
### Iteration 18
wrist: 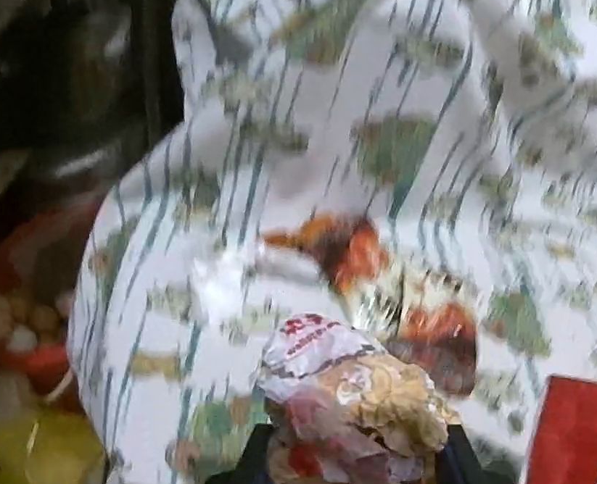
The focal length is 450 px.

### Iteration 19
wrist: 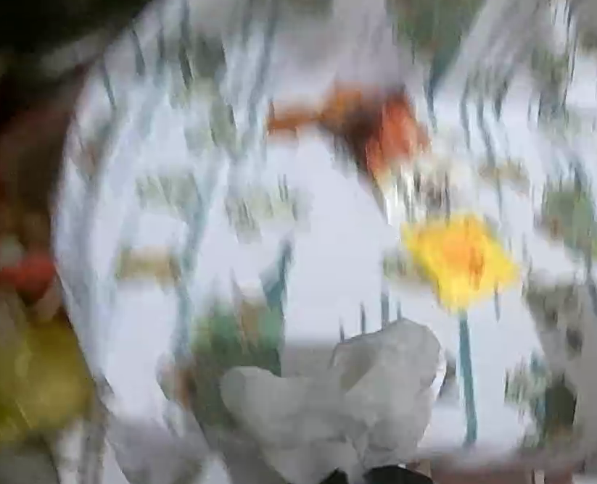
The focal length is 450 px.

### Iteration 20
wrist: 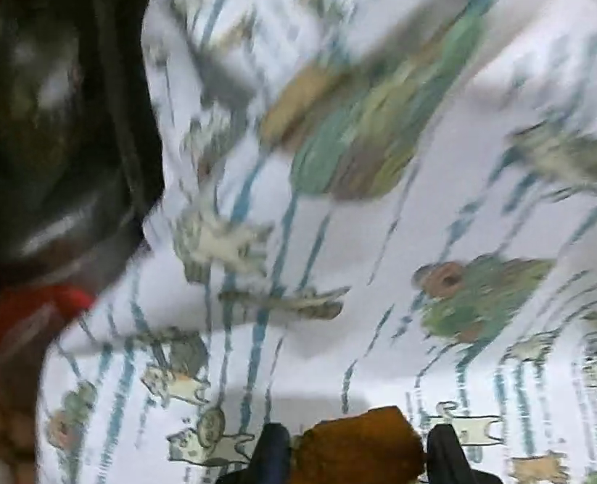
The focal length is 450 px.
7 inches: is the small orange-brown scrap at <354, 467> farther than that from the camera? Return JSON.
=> {"answer": false}
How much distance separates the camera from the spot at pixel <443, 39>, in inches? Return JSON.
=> {"answer_in": 4.4}
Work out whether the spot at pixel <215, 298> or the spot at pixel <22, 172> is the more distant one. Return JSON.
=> {"answer": "spot at pixel <22, 172>"}
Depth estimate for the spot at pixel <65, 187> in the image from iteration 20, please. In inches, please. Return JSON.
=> {"answer_in": 14.2}
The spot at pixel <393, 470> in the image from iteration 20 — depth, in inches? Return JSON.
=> {"answer_in": 4.2}
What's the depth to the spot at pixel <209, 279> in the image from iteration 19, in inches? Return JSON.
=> {"answer_in": 9.7}
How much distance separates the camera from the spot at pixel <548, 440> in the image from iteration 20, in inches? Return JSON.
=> {"answer_in": 9.3}
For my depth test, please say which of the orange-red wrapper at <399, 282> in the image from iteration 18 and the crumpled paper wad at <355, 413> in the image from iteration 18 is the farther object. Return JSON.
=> {"answer": "orange-red wrapper"}
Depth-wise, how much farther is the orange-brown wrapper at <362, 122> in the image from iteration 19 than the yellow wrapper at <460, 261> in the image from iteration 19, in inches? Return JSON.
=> {"answer_in": 1.7}
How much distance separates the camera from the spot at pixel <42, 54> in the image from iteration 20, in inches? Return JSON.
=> {"answer_in": 10.9}
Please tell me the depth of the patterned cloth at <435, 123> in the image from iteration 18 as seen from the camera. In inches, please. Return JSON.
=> {"answer_in": 13.5}
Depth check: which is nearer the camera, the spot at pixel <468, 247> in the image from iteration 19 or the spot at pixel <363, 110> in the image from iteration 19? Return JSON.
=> {"answer": "spot at pixel <468, 247> in the image from iteration 19"}
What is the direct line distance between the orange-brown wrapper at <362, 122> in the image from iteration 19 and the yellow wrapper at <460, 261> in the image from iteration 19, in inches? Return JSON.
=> {"answer_in": 4.6}
